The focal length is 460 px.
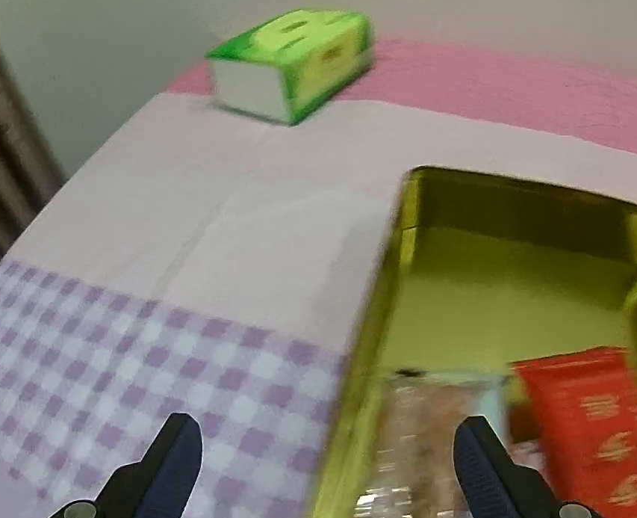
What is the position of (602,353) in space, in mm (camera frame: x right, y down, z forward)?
(131, 41, 181)

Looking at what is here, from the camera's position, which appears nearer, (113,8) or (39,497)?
(39,497)

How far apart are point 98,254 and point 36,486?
170 millimetres

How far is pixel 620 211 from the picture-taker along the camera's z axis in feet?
0.73

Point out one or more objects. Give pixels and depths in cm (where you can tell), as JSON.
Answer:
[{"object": "gold tin", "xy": [541, 273], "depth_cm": 25.1}, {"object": "red packet", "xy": [600, 437], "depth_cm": 15.0}, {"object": "green tissue pack", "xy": [294, 63], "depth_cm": 35.3}, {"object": "clear-wrapped biscuit pack", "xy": [421, 467]}]

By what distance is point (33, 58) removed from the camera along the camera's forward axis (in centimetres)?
69.7

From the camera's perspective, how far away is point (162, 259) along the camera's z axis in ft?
0.97

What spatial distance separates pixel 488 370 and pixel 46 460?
24.6 cm

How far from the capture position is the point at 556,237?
0.840 ft

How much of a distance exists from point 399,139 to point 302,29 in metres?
0.14

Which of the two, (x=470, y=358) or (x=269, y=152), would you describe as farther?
(x=269, y=152)

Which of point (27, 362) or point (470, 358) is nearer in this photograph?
point (470, 358)

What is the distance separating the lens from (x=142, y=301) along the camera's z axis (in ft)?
0.90

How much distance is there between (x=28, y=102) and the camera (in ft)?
2.62

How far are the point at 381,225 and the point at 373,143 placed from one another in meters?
0.10

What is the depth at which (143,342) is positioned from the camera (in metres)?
0.25

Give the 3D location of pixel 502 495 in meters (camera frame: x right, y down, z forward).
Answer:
(0.036, 0.045, 0.076)

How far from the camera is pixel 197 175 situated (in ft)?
1.17
